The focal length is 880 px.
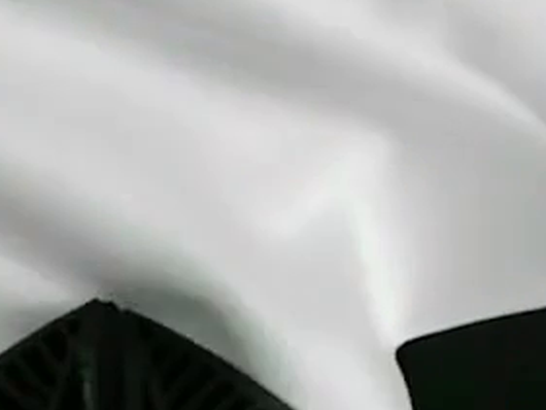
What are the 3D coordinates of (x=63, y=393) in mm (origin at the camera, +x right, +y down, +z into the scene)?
(-25, 23, 106)

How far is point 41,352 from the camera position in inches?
4.39

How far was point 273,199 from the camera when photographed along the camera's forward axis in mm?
128

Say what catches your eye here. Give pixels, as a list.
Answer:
- white shirt (125, 39)

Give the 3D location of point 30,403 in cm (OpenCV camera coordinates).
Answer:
(-2.9, 2.3, 10.2)

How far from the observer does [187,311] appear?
0.13 meters

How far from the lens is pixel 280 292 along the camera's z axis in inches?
5.15

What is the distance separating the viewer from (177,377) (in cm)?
11.0

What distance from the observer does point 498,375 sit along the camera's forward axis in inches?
5.68

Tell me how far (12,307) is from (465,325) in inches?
2.67

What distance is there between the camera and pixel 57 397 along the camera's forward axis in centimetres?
10.4

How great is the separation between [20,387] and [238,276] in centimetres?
3.7

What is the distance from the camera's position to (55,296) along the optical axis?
131 mm
